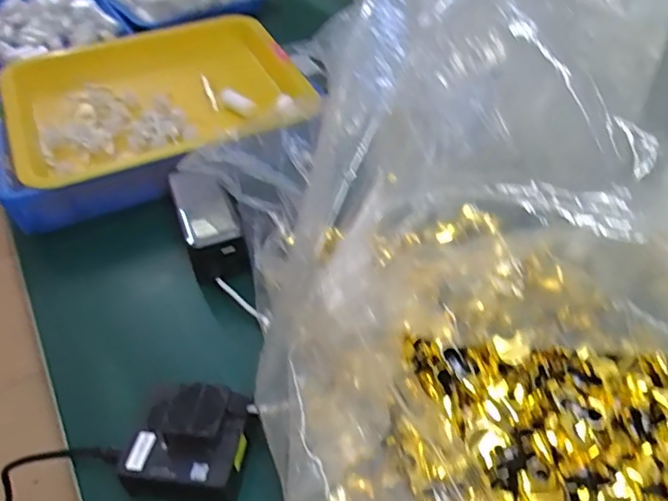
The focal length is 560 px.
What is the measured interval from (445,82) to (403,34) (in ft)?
0.570

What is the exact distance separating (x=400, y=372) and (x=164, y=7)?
862 mm

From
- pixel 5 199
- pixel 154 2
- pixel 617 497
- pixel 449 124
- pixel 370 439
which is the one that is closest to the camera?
pixel 617 497

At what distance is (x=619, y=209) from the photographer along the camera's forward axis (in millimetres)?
292

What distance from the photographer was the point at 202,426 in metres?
0.375

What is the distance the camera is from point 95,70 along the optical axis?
2.442 feet

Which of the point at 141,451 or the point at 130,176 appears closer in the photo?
the point at 141,451

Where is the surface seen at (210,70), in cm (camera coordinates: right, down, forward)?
(-16.9, -24.6, 77.8)

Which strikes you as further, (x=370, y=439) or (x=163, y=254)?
(x=163, y=254)

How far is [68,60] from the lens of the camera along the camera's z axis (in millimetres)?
733

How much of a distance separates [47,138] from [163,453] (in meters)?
0.421

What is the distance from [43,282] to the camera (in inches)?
22.65

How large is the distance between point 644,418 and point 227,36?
2.171ft

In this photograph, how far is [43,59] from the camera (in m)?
0.730

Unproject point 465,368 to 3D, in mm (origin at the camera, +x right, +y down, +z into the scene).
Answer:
(92, 82, 388)

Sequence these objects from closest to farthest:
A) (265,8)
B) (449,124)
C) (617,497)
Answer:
(617,497)
(449,124)
(265,8)

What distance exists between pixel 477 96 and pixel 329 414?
12.30 inches

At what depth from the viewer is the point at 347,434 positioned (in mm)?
384

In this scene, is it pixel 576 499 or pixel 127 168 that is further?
pixel 127 168

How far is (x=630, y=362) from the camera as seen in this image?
1.328 ft

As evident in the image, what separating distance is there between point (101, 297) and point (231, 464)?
0.269 m

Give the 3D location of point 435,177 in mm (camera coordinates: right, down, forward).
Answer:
(94, -67, 517)

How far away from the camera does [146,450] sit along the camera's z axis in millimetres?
384
